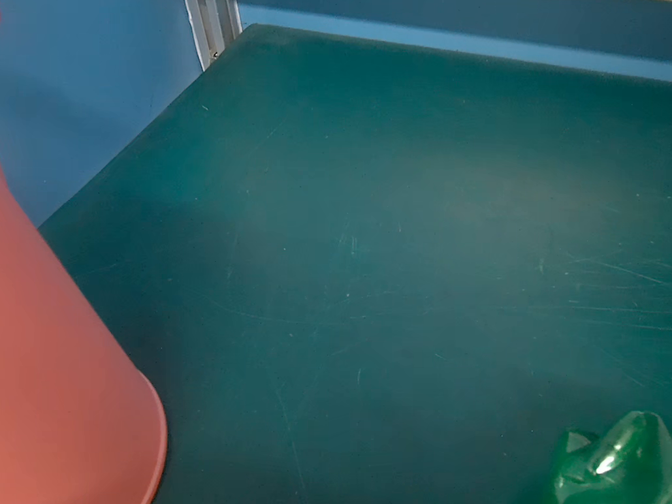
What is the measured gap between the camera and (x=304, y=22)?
419 mm

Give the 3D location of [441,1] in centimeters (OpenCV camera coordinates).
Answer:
(8.3, -17.6, 36.7)

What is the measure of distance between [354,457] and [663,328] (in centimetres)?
15.5

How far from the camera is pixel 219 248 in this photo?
24.1 centimetres

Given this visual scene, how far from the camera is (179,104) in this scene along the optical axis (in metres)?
0.34

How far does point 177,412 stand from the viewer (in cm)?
17.8

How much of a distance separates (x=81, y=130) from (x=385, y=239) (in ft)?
0.75

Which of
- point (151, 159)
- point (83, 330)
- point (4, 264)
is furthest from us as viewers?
point (151, 159)

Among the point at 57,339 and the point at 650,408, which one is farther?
the point at 650,408

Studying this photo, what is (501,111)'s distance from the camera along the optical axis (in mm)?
322

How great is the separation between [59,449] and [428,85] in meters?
0.32

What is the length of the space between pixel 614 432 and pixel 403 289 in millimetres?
112

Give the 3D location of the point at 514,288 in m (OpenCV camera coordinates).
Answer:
(0.090, 0.018, 0.214)

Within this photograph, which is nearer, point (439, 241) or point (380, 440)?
point (380, 440)

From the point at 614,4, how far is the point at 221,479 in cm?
37.9

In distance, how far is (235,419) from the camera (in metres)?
0.17

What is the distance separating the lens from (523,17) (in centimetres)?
35.5

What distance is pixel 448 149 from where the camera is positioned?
0.29 metres

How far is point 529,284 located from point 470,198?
2.58 inches

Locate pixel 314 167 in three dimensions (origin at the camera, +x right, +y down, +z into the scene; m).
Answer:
(-0.013, -0.046, 0.286)

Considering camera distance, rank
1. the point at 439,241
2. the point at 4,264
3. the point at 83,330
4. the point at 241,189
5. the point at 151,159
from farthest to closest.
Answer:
the point at 151,159
the point at 241,189
the point at 439,241
the point at 83,330
the point at 4,264

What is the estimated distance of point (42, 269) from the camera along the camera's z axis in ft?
0.36

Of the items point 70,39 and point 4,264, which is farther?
point 70,39
